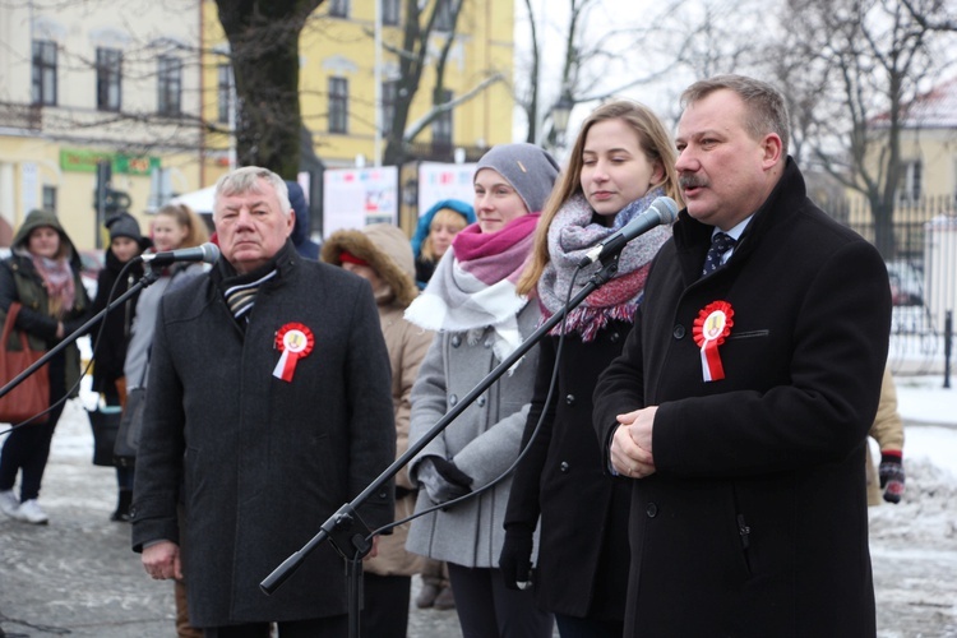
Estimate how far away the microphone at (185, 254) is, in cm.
430.5
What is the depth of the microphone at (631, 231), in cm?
323.0
